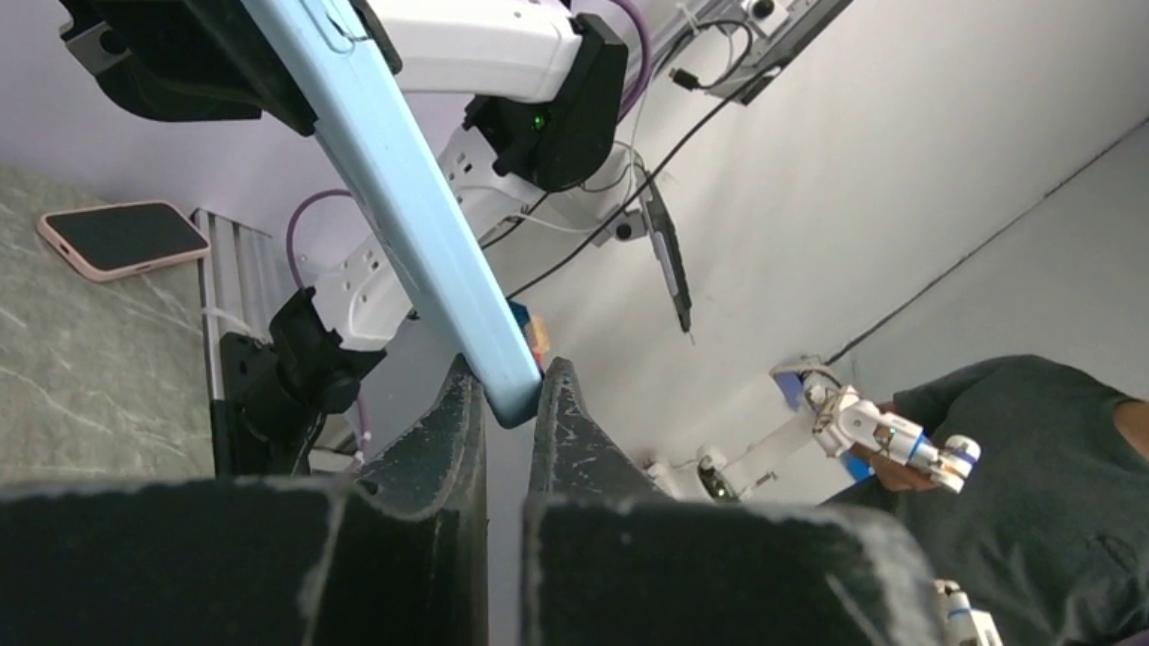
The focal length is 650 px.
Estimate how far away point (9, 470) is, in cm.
40.6
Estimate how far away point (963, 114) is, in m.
1.611
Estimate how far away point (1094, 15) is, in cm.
154.1
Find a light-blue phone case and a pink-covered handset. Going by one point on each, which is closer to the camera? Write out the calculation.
Light-blue phone case: at (397, 184), depth ~ 11.4 cm
Pink-covered handset: at (126, 236), depth ~ 60.6 cm
Compare the depths: 11.4 < 60.6
Closer: light-blue phone case
